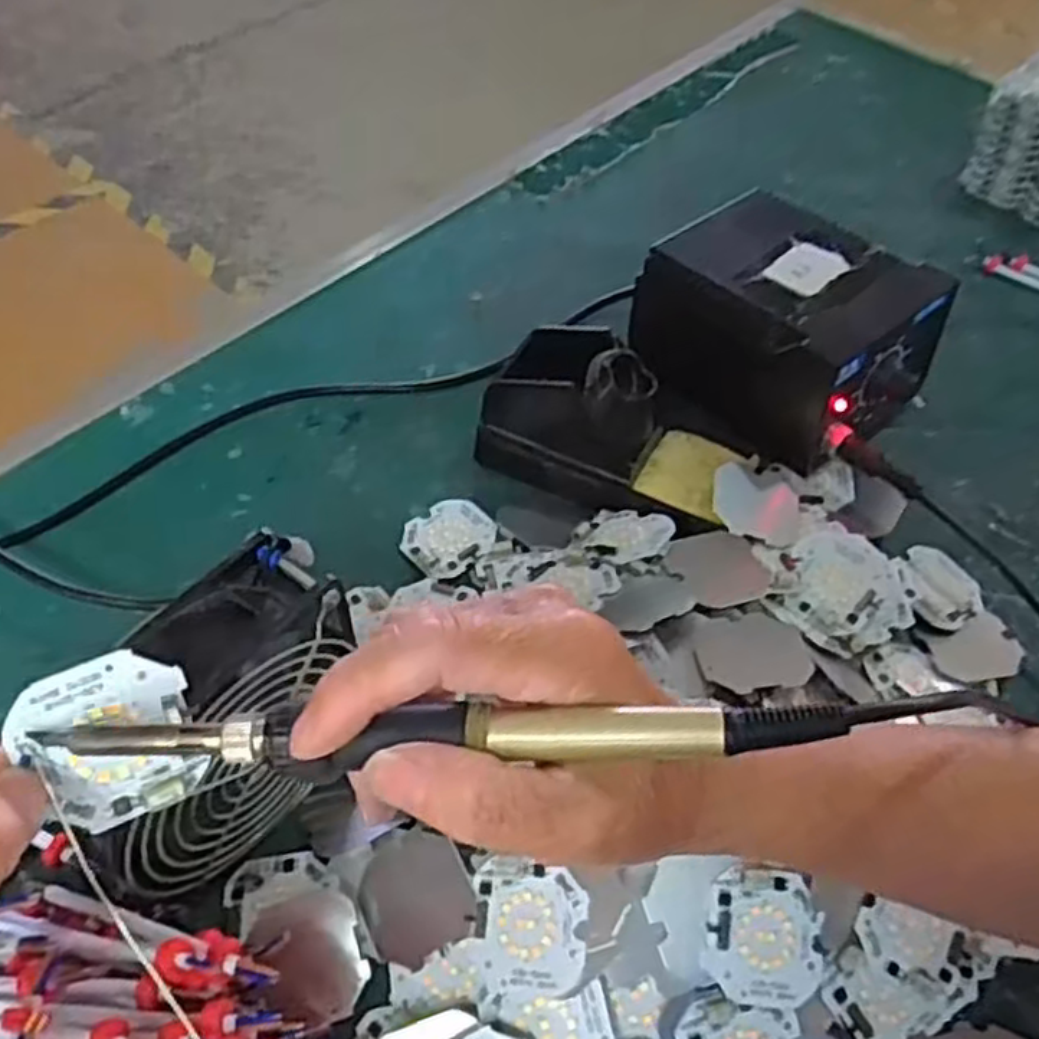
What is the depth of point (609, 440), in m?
0.48
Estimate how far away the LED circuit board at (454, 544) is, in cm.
50.2
